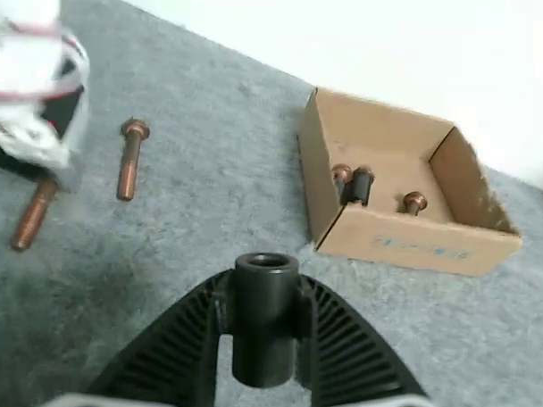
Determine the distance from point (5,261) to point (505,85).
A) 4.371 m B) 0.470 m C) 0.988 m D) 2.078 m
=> B
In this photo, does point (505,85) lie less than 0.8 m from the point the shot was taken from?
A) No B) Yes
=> B
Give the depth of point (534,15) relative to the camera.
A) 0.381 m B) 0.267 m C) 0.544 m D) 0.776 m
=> A
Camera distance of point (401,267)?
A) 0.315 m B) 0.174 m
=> A
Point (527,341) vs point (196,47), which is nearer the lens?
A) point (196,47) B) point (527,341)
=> B
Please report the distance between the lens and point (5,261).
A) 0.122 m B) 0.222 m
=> B
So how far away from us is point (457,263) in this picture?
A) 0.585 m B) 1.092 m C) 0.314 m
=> C
